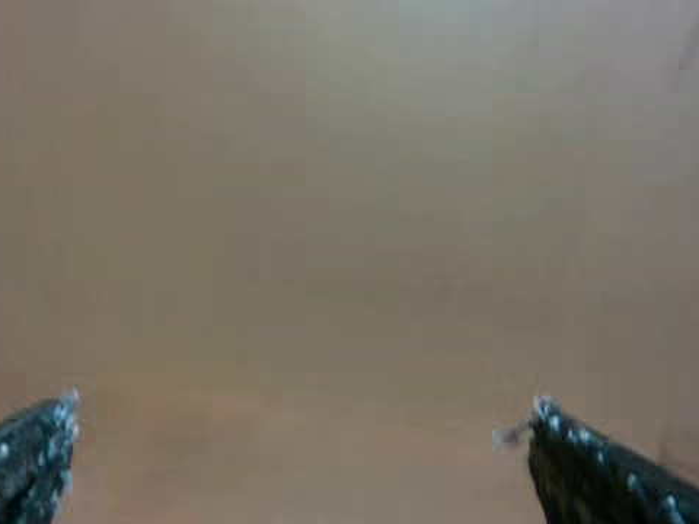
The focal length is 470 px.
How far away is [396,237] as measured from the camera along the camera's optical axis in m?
0.633

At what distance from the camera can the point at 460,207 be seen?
2.058 feet

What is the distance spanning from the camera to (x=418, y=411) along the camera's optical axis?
0.696 meters

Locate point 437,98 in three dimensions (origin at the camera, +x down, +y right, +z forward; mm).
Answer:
(-201, 107, 592)

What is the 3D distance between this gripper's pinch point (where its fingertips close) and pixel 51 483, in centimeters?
4.8

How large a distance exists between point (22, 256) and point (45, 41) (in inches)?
11.17

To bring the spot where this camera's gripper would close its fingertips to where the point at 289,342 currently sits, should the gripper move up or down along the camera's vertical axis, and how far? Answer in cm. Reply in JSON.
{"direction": "down", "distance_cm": 8.0}

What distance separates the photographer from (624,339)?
0.685 meters

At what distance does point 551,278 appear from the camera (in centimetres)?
65.8

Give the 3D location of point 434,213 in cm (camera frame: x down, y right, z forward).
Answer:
(-6.3, 10.9, 62.7)

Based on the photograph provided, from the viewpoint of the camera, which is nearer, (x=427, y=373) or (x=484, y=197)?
(x=484, y=197)

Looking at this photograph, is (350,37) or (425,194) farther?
(425,194)

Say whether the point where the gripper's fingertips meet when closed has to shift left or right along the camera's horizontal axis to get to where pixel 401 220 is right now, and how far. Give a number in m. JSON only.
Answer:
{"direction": "right", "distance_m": 0.075}

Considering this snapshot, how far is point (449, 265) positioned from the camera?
64.6 cm

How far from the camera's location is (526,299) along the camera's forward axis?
0.663 meters

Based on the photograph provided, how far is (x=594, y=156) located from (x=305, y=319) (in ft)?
1.400

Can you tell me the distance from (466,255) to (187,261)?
1.228 feet

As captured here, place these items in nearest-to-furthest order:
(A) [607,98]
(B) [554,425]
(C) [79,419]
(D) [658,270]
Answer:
(B) [554,425] < (C) [79,419] < (A) [607,98] < (D) [658,270]

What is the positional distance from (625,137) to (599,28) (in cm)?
13.4

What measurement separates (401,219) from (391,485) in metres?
0.330

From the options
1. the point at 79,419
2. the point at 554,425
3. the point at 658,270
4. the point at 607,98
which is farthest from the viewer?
the point at 658,270

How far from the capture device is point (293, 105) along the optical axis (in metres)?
0.584

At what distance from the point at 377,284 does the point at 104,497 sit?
0.402m

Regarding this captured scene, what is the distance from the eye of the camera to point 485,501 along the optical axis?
23.00 inches

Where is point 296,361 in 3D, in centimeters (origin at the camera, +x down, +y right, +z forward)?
(14.1, -7.6, 66.8)

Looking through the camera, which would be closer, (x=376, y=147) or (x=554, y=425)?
(x=554, y=425)

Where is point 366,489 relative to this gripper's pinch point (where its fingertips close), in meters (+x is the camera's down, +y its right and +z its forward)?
(0.234, 0.028, 0.462)
